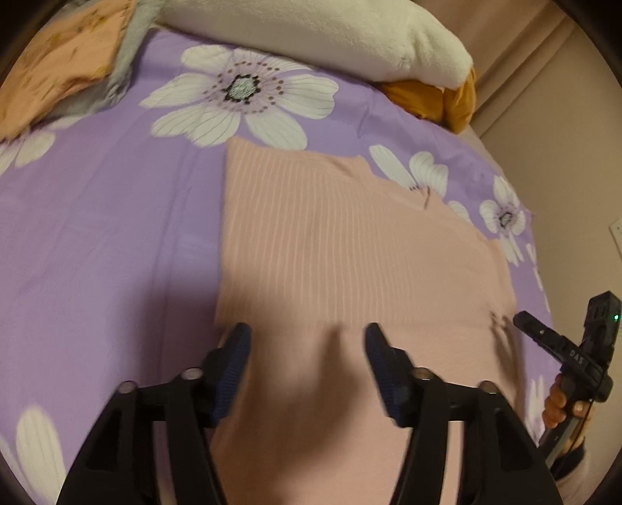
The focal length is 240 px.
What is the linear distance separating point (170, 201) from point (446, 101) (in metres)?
0.367

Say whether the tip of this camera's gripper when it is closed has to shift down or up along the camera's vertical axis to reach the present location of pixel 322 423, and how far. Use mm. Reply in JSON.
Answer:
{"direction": "down", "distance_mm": 50}

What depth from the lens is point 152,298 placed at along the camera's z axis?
0.105 metres

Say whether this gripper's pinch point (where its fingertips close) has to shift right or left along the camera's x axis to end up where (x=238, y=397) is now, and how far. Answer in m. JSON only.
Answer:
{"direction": "left", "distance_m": 0.034}

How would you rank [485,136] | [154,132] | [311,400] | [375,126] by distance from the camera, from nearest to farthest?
[311,400]
[154,132]
[375,126]
[485,136]

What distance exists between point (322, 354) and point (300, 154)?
16.5cm

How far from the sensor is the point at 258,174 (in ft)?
0.558

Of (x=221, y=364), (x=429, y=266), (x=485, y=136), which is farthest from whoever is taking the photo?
(x=485, y=136)

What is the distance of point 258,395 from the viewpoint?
0.105 m

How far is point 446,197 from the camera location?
0.285 metres

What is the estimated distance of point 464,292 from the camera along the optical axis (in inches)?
8.37

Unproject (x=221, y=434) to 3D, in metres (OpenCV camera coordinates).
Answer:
(-0.042, 0.081, 0.088)

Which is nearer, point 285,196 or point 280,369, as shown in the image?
point 280,369

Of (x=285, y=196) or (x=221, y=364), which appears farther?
(x=285, y=196)

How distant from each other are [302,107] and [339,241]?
0.533 ft

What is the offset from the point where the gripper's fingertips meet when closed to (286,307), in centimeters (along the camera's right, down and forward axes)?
(-1.3, -1.1, 0.3)

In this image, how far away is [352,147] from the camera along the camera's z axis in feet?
0.767

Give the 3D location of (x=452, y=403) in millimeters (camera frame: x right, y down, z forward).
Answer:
(50, 47, 62)

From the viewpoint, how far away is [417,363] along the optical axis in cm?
15.0

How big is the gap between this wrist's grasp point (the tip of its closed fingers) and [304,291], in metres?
0.024

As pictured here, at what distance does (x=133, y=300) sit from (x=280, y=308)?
83mm

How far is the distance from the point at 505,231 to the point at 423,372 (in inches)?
18.48

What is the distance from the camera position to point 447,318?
0.609 ft

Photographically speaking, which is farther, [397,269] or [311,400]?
[397,269]

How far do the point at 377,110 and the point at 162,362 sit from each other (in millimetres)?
307

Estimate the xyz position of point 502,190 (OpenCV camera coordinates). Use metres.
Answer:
(0.351, -0.139, 0.314)

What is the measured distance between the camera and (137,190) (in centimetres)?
12.5
